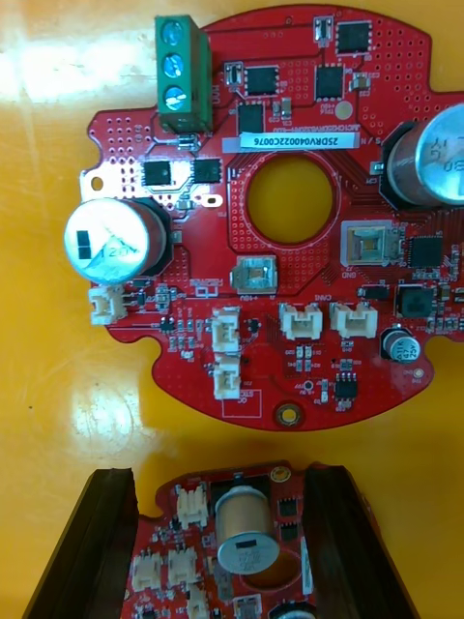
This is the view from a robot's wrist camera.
range to point (x=347, y=166) (metres)	0.078
distance camera to point (x=431, y=186) (metres)	0.063
which farther point (x=266, y=116) vs point (x=25, y=304)	point (x=25, y=304)
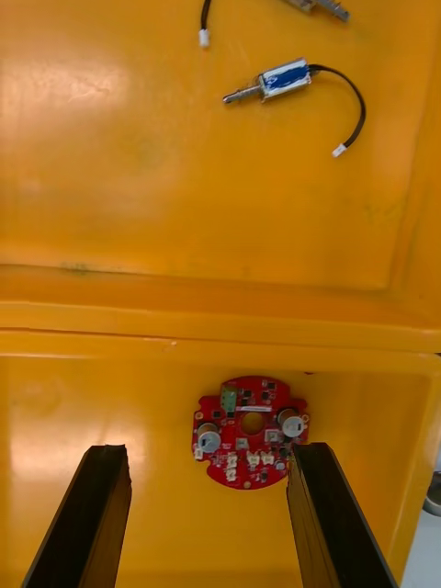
range to point (x=139, y=406) (metres)	0.275
distance camera to point (x=173, y=435) (metres)	0.282
which farther point (x=63, y=115) vs point (x=234, y=469)	point (x=234, y=469)
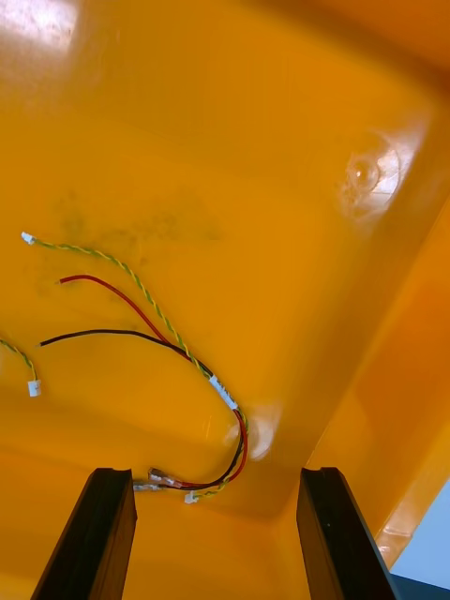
range to point (x=61, y=185) (metres)	0.172
distance camera to point (x=177, y=473) (metres)	0.223
which farther point (x=247, y=282) vs point (x=243, y=79)	point (x=247, y=282)
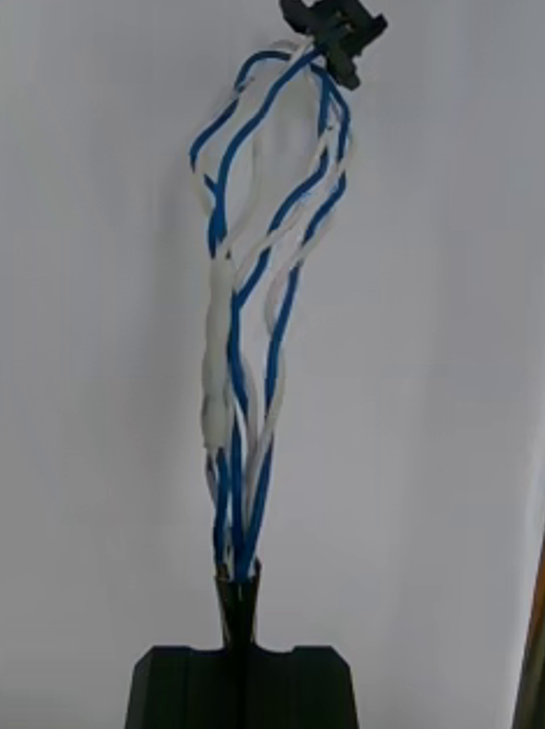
range to point (x=520, y=667) (metres)	0.185
distance camera to point (x=205, y=326) (metres)	0.154
